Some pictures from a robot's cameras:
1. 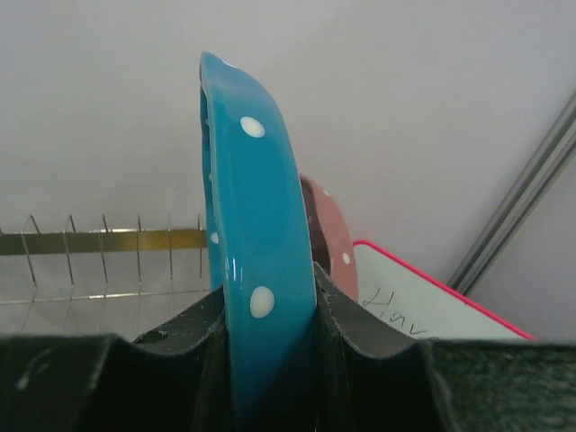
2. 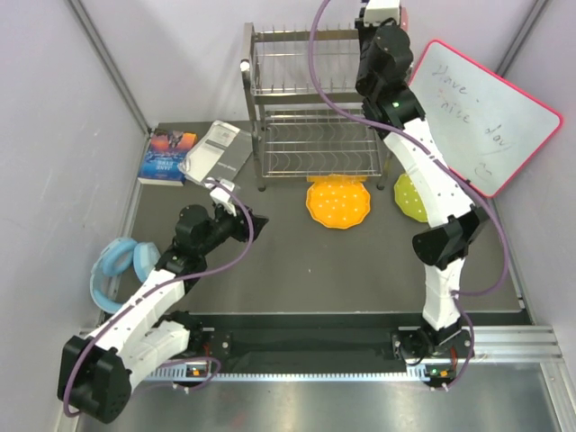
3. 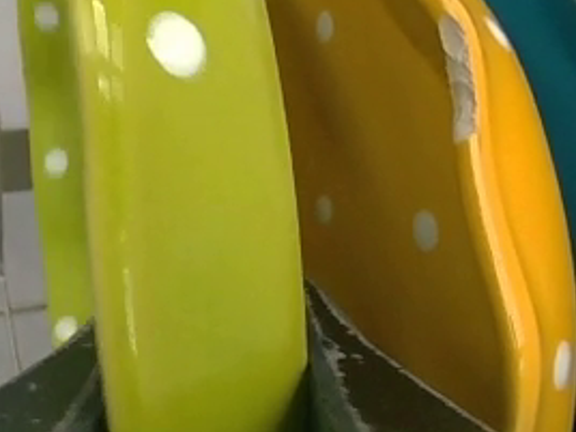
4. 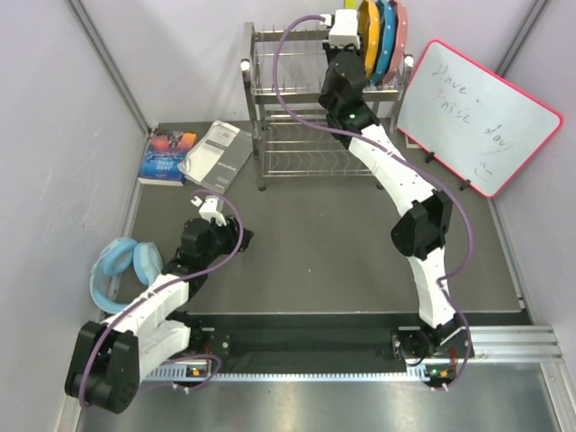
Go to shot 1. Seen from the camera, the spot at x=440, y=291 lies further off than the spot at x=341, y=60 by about 12.3 centimeters.
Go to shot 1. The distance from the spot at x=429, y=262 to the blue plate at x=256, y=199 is 55.1 centimeters.
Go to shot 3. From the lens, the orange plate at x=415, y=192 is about 13.1 centimeters away.
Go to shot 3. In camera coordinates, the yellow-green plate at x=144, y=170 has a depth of 9.0 centimeters.
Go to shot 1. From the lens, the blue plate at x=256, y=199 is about 10.1 centimeters away.
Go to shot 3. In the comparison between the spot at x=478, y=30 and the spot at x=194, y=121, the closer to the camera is the spot at x=194, y=121.
